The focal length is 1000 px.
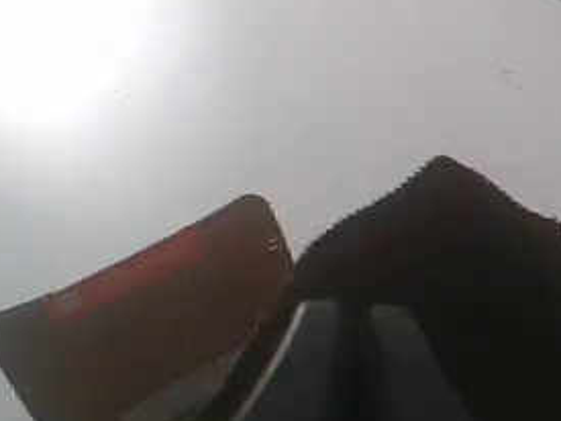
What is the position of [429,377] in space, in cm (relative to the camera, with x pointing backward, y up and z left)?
(-9.9, -1.6, -1.5)

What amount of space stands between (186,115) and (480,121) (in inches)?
8.89

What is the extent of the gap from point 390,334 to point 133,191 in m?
0.618

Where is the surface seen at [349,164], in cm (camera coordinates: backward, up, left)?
(-66.6, 3.0, -4.6)

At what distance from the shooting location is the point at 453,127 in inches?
25.94

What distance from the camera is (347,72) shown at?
0.730 meters

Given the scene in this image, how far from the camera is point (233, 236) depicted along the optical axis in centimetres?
43.0

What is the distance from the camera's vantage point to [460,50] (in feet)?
2.329

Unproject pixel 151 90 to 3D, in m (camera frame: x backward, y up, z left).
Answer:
(-0.788, 0.093, 0.100)

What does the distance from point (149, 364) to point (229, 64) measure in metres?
0.388

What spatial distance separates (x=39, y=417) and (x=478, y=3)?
45.6 centimetres

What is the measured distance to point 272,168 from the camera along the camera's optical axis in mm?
688

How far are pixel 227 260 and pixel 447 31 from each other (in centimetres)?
36.3

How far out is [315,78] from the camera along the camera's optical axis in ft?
2.422

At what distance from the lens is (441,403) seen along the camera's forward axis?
95 mm

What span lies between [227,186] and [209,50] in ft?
0.523

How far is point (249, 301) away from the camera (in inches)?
17.32

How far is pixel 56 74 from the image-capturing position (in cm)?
84.2
